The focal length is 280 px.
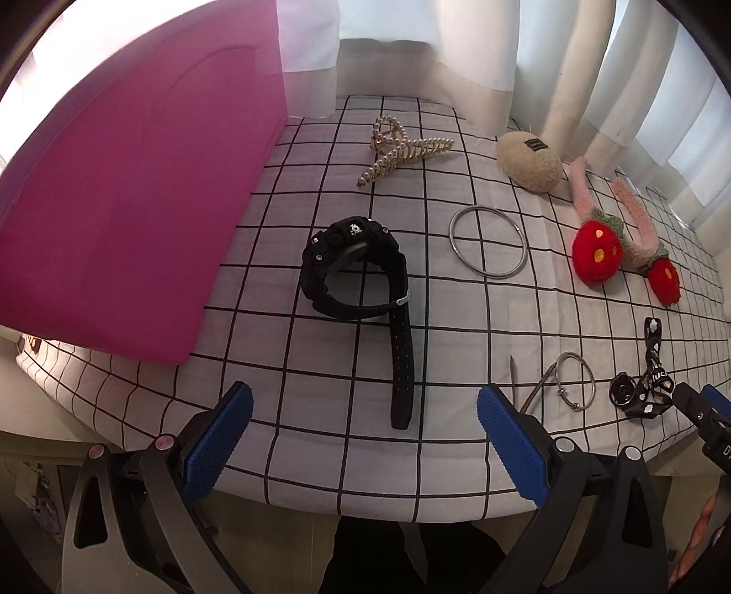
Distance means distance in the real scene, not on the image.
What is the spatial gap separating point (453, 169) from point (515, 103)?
188mm

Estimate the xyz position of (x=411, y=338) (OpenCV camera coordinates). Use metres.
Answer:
(0.031, 0.023, 0.188)

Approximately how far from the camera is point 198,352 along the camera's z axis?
185mm

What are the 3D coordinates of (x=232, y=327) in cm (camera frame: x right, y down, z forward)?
(-9.9, 1.7, 19.2)

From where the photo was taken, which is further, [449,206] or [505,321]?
[449,206]

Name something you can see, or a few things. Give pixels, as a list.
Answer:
- black watch [354,270]

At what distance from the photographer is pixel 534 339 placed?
0.185 metres

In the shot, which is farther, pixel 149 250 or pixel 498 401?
pixel 149 250

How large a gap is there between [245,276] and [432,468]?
0.194 meters

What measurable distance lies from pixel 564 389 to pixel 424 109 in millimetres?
343

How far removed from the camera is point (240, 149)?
188 mm

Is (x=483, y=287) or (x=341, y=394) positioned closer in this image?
(x=341, y=394)

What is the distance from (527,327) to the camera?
188 millimetres

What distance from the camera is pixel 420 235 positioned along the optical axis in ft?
0.712

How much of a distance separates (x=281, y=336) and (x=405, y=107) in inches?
12.20

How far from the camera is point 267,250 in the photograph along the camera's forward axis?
21.5cm

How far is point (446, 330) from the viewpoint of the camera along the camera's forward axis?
0.190m

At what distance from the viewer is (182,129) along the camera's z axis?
0.362ft
